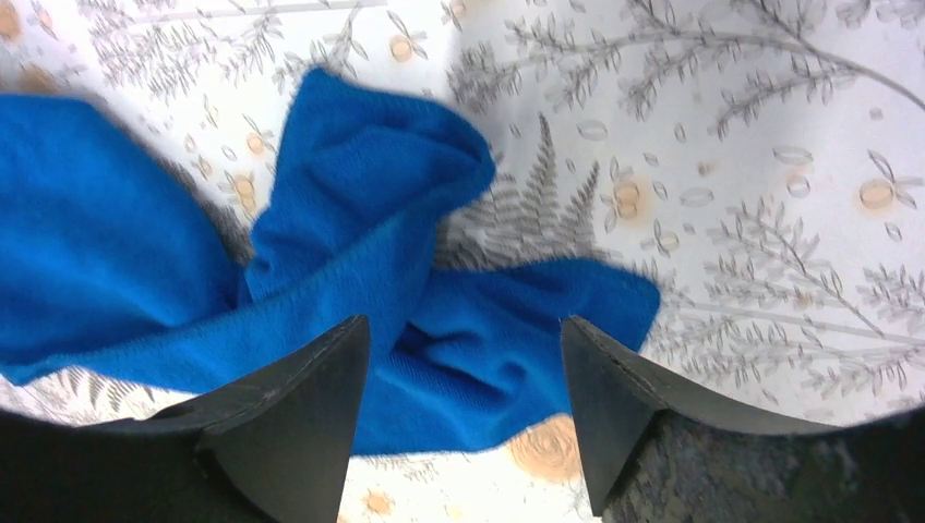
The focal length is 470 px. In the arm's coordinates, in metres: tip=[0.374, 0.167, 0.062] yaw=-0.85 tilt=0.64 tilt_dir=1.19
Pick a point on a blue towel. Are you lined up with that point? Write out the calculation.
Blue towel: pixel (130, 302)
Going straight down, the gripper lands at: (503, 273)
Offset right in the picture: about -0.191 m
Offset up in the picture: about -0.031 m
Picture right, in the arm's axes = (cos(yaw), sin(yaw)) = (cos(-0.85), sin(-0.85)) = (0.660, -0.751)
Picture up, in the arm's axes = (-sin(yaw), cos(yaw)) = (0.751, 0.660)
Move = offset right * picture right + offset up * picture up = -0.191 * (0.660, -0.751) + (-0.031) * (0.751, 0.660) = (-0.149, 0.123) m
Goal = tip + move = (0.374, 0.167) + (-0.149, 0.123) = (0.225, 0.290) m
Length of the move = sqrt((-0.149)^2 + 0.123^2) = 0.193 m
Lined up (within 0.02 m)? 0.193 >= 0.02, so no
